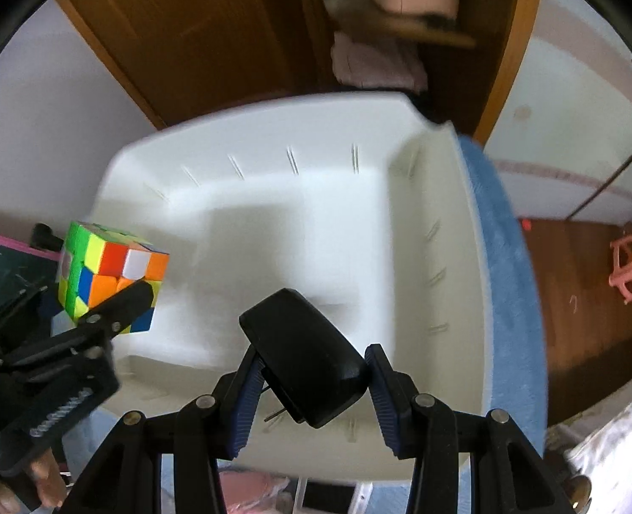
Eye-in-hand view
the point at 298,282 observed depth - 212 mm
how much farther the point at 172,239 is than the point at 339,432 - 104 mm
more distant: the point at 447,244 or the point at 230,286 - the point at 230,286
